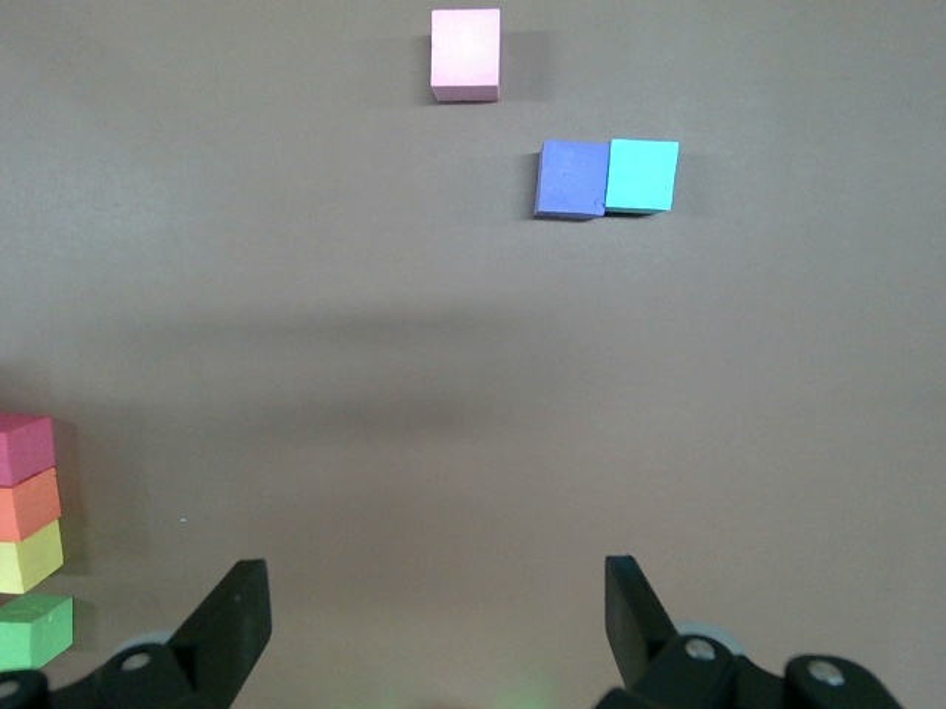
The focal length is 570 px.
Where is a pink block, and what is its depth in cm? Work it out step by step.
Location: (27, 454)
Edge pixels: (27, 415), (27, 477)
Apparent span = 477 − 415 = 62 px
Physical span ≈ 6.7 cm
Distance from the camera = focal length × physical span / apparent span = 570 × 6.7 / 62 = 61.6 cm
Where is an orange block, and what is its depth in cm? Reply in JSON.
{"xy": [27, 502], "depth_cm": 61.1}
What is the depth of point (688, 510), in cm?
62.2
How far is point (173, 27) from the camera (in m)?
0.554
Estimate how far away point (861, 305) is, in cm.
56.8
